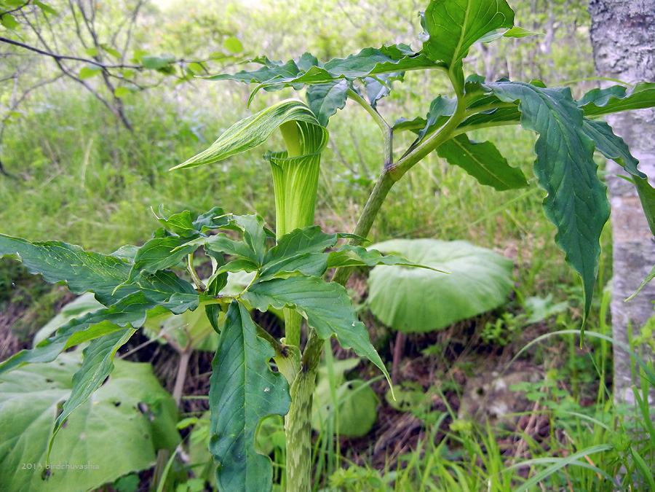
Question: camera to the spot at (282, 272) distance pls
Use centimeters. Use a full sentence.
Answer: The spot at (282, 272) appears at a camera distance of 35.2 centimeters.

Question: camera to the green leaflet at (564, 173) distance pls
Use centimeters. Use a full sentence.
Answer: The green leaflet at (564, 173) appears at a camera distance of 31.1 centimeters.

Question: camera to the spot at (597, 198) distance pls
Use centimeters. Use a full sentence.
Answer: The spot at (597, 198) appears at a camera distance of 31.1 centimeters.

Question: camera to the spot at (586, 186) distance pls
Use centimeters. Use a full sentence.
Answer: The spot at (586, 186) appears at a camera distance of 31.2 centimeters.

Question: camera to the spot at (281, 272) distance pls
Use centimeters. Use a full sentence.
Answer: The spot at (281, 272) appears at a camera distance of 35.3 centimeters.

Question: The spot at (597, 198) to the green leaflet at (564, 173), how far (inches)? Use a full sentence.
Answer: The straight-line distance between the spot at (597, 198) and the green leaflet at (564, 173) is 1.0 inches.

